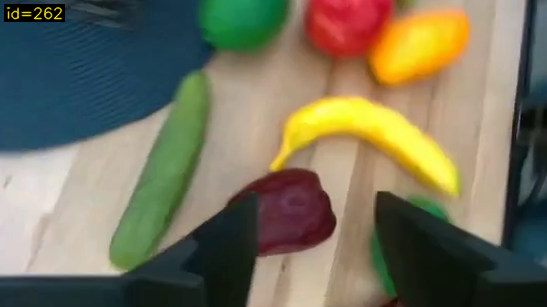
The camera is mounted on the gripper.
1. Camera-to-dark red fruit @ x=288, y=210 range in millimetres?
About 241 mm.
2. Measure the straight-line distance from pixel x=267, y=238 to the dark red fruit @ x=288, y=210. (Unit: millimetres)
About 26 mm.
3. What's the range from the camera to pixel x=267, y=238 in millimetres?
About 240 mm.
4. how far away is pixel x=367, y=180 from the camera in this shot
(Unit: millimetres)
About 319 mm.
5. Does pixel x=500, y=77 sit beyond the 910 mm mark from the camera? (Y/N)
N.
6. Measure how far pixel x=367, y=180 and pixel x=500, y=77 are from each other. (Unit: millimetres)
About 221 mm.
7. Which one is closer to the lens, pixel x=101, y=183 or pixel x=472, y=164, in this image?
Pixel x=101, y=183.
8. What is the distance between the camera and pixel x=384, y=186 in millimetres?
About 323 mm.
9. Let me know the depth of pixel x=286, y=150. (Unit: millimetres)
About 290 mm.
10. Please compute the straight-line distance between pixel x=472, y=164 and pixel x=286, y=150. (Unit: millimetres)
About 215 mm.
